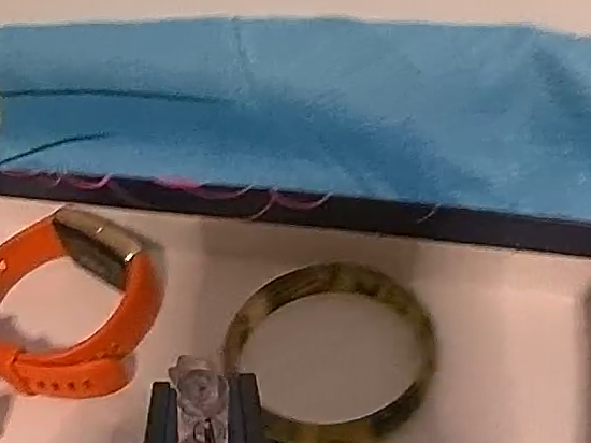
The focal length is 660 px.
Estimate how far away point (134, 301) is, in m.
0.20
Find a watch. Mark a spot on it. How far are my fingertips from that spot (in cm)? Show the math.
Where the fingertips would meet: pixel (203, 420), depth ≈ 12.9 cm
Watch: pixel (88, 370), depth ≈ 18.7 cm
Ahead = object depth − fingertip depth = 18.7 − 12.9 = 5.8 cm
Right of the fingertips ≈ -3.3 cm
Down from the fingertips ≈ 0.2 cm
Total distance = √(ahead² + right² + down²) = √(5.8² + (-3.3)² + 0.2²) = 6.7 cm
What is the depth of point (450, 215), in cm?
18.3
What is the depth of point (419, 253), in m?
0.19
